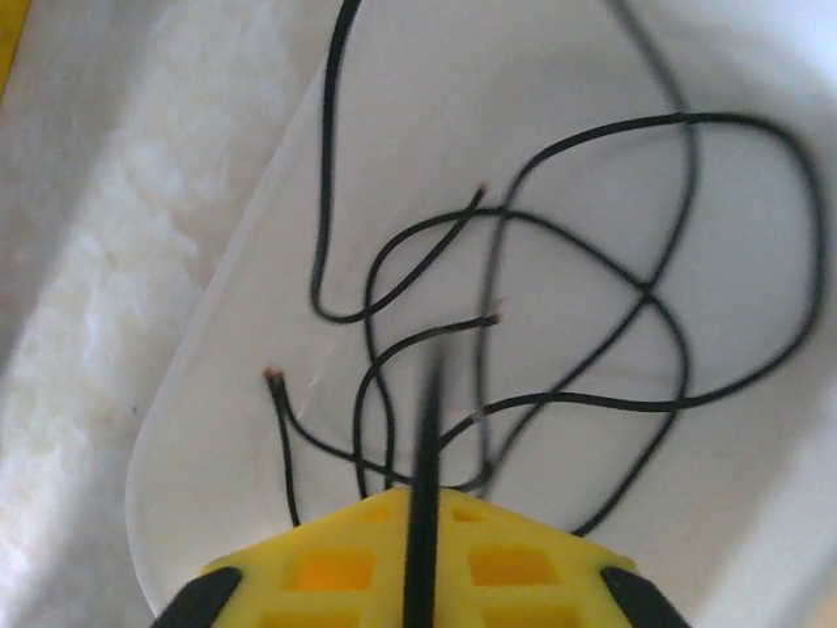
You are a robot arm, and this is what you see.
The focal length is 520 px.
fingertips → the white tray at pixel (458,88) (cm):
15.7
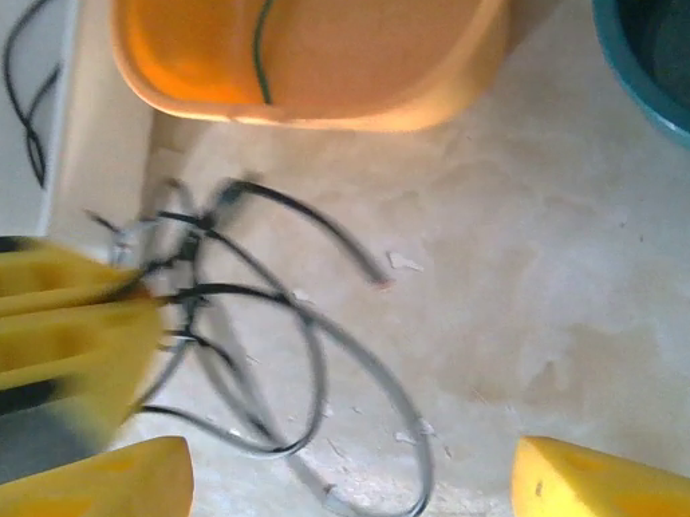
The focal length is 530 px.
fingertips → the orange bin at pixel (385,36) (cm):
19.3
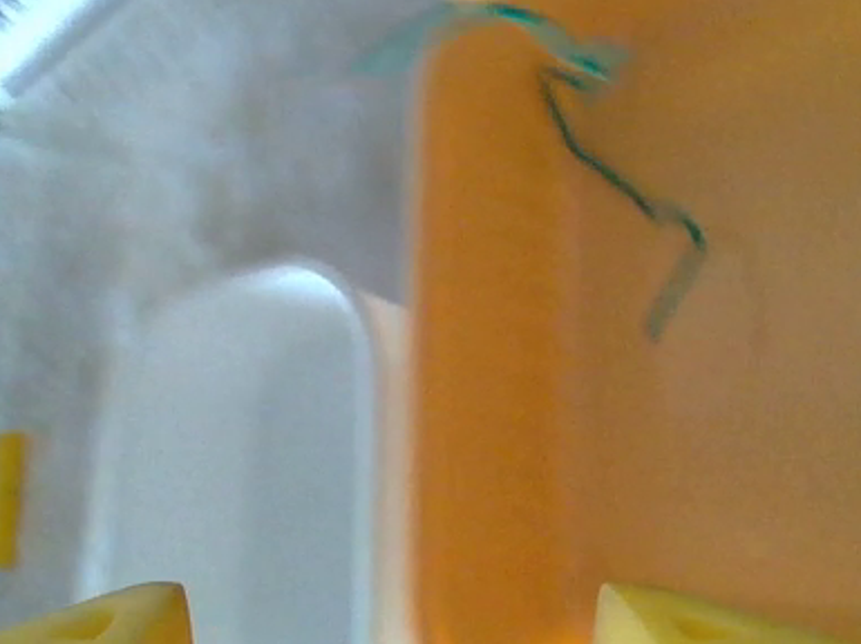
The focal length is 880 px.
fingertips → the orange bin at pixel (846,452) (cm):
18.4
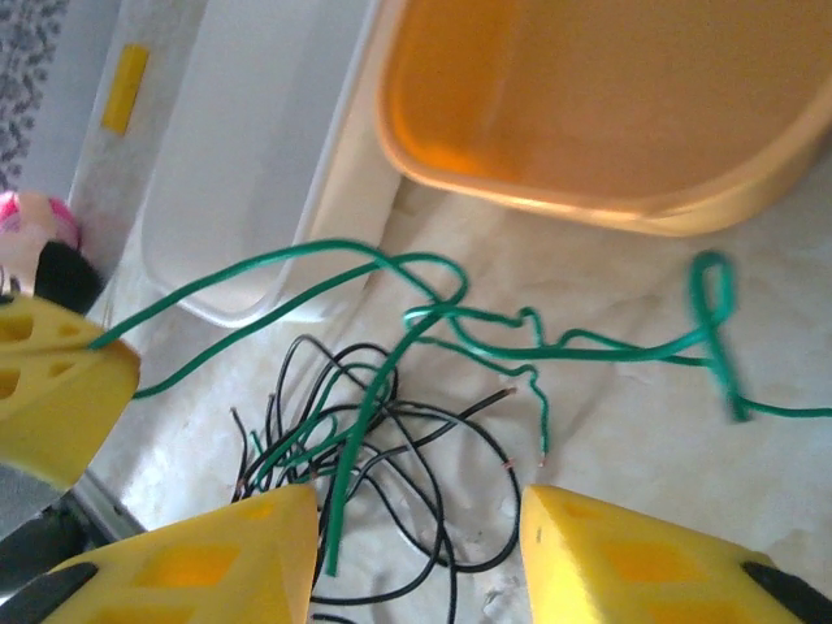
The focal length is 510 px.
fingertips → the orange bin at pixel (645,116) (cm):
18.9
